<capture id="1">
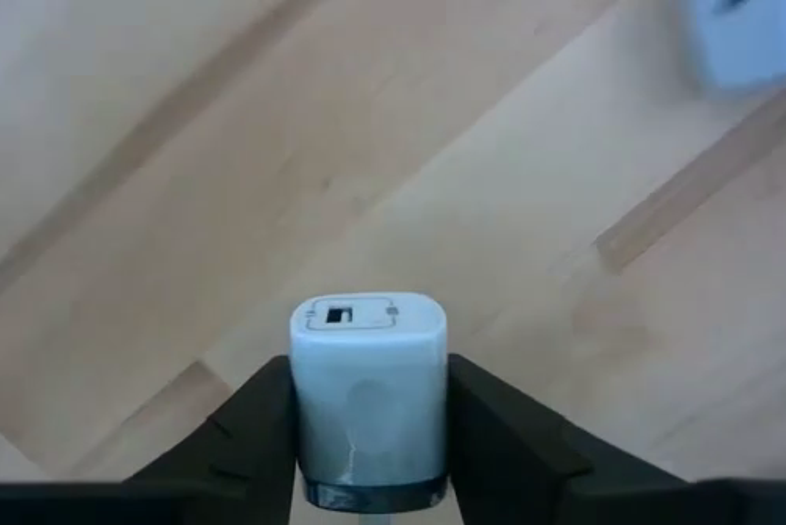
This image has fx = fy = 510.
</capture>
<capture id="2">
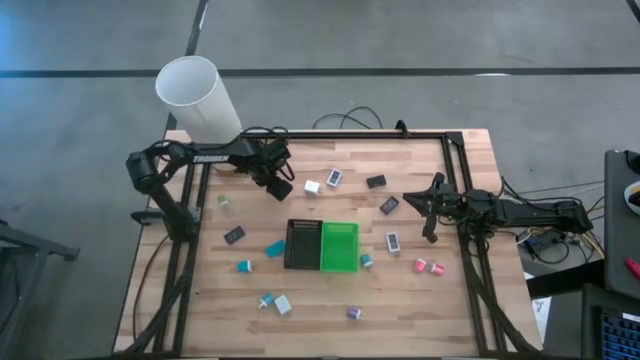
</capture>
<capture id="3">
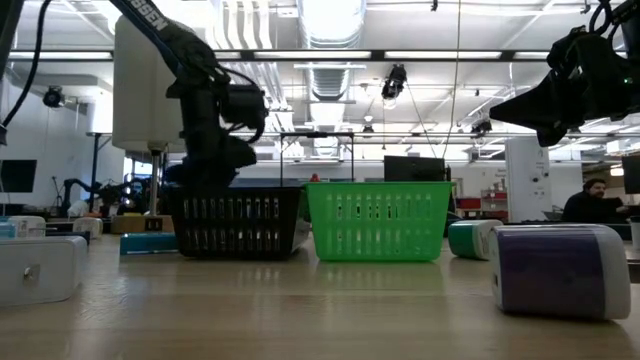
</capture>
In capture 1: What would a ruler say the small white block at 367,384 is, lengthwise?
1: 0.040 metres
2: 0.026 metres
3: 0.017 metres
1
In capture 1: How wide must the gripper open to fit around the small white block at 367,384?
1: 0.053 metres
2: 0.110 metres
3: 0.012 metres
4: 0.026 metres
4
